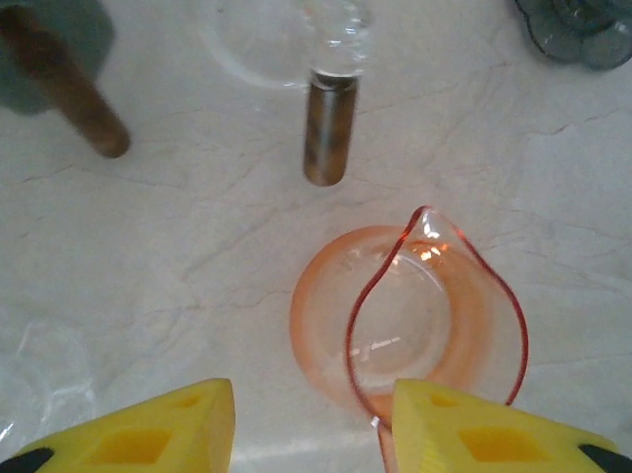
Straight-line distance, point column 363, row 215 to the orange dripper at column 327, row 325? 0.066 m
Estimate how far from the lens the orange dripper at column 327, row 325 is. 0.249 m
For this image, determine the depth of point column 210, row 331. 0.240 m
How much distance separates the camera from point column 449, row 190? 0.264 m
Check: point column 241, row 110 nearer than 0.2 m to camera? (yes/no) No
